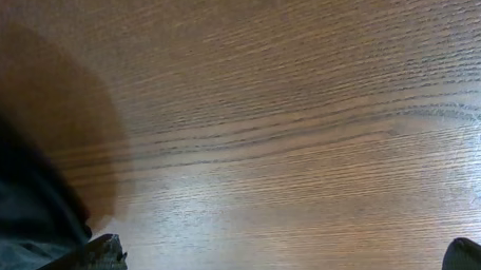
the black garment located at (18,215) left-right relation to gripper	Left
the black garment forward separation from the fingertips along the approach axis	147 millimeters
